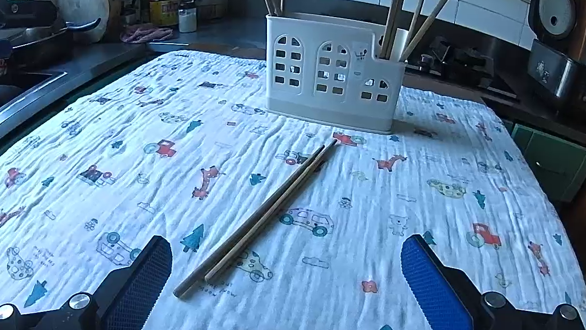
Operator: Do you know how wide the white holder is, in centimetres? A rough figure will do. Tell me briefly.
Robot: I'd say 19 cm.
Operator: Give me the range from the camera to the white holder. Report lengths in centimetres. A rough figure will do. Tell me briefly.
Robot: The camera is 39 cm from the white holder.
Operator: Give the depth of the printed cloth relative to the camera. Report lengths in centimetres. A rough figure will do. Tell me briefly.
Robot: The camera is 29 cm from the printed cloth.
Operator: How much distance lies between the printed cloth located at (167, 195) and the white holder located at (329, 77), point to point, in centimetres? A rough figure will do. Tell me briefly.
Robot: About 25 cm apart.
